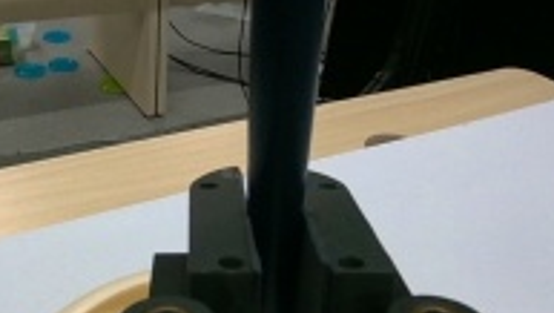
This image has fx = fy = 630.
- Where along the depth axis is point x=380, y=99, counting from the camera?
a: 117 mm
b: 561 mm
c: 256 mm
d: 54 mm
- b
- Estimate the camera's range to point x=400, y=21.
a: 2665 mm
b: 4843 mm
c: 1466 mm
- c
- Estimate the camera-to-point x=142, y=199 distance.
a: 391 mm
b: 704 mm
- a
